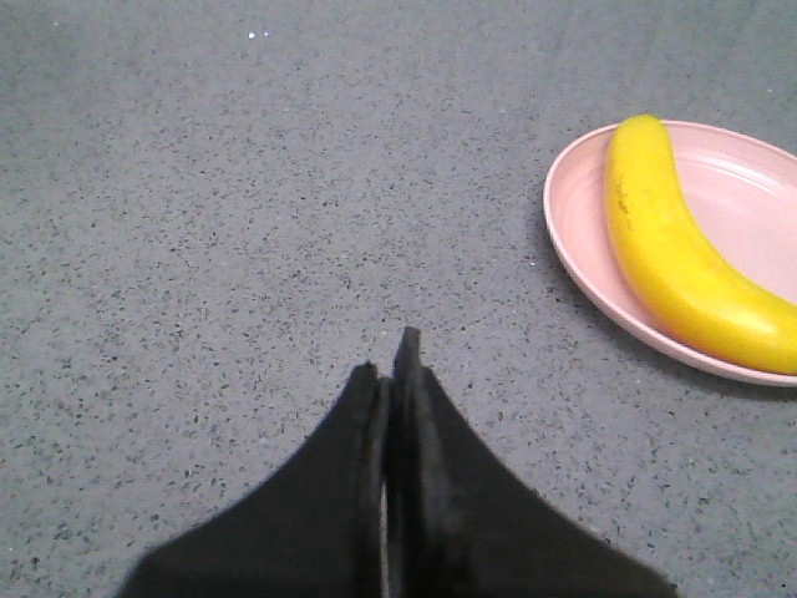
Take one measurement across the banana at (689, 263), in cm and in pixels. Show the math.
Physical size ≈ 14.8 cm
Edge pixels: (608, 153), (768, 370)
Size in the image = √((768 - 608)² + (370 - 153)²) = 270 px
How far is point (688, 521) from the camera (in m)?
0.255
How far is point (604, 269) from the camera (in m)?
0.338
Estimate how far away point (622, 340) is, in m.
0.315
